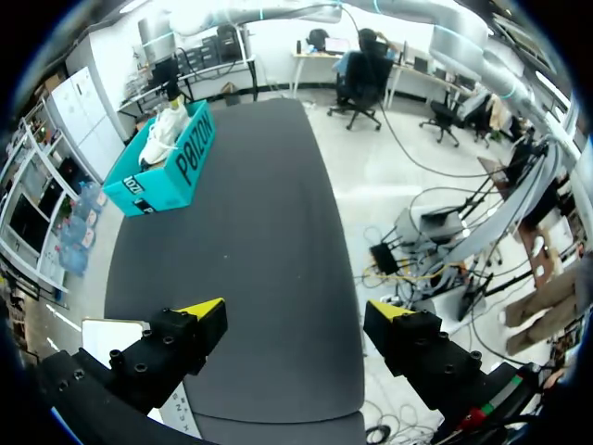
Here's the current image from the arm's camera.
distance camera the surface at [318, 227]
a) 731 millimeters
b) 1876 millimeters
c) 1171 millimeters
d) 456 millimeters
d
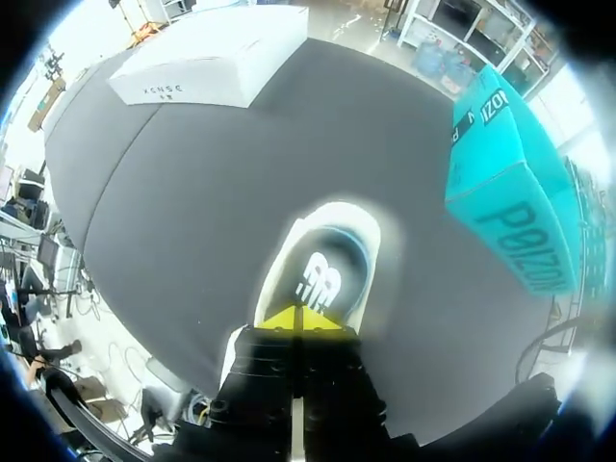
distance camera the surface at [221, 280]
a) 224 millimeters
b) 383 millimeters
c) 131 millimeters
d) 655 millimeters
a
